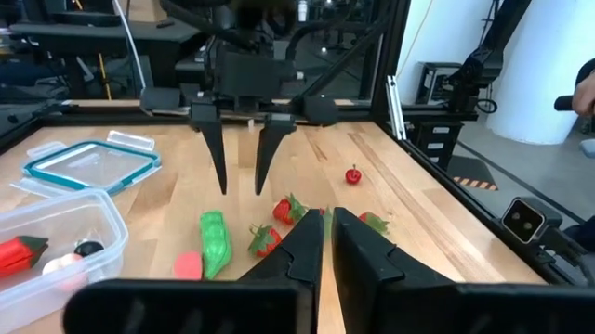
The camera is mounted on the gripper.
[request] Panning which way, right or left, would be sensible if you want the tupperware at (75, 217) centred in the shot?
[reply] Left.
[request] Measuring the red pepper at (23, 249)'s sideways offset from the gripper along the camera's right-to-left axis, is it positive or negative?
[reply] Positive.
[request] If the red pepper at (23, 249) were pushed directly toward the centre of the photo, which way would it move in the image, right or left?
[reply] Right.
